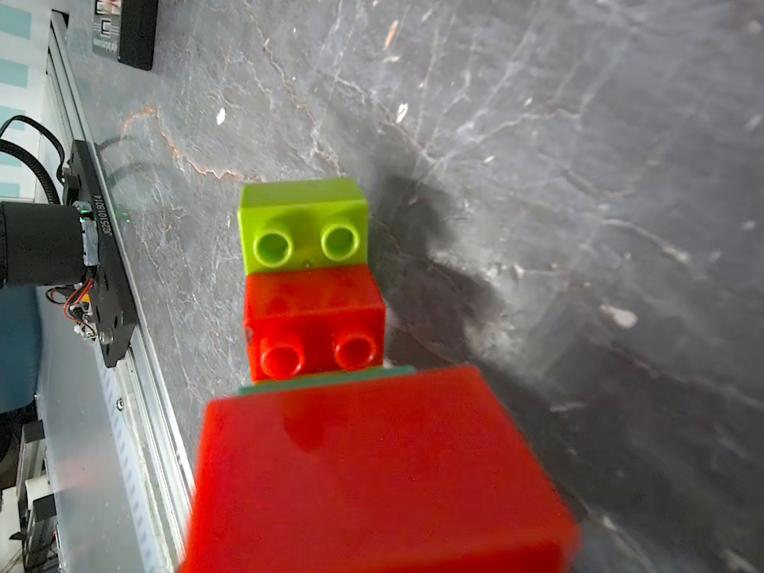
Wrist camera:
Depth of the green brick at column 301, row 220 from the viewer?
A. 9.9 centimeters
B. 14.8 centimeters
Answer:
A
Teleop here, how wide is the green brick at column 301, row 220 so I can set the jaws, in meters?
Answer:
0.022 meters
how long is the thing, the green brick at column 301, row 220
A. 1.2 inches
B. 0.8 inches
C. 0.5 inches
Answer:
A
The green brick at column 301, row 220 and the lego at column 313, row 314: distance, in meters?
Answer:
0.023 meters
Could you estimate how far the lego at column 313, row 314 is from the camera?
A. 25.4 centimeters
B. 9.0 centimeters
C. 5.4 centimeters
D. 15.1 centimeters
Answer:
B
